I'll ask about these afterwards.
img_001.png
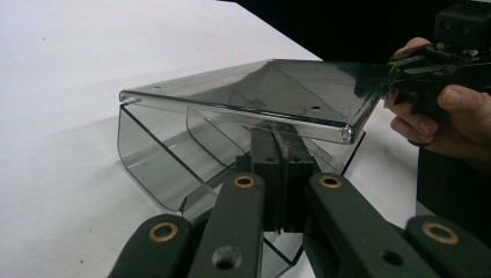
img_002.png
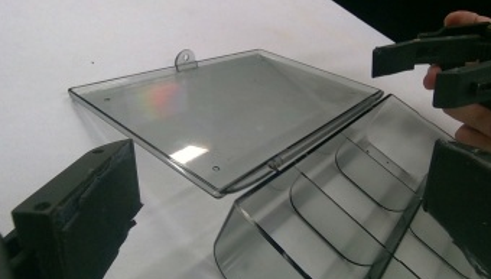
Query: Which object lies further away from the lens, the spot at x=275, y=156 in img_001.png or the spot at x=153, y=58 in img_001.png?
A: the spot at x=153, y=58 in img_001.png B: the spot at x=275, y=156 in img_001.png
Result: A: the spot at x=153, y=58 in img_001.png
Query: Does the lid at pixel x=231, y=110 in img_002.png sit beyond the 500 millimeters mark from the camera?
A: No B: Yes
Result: A: No
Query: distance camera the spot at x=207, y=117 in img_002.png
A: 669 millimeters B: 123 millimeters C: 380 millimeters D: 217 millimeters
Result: D: 217 millimeters
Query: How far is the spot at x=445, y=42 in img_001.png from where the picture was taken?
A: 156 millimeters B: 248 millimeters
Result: B: 248 millimeters
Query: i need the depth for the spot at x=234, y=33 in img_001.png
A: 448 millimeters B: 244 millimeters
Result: A: 448 millimeters
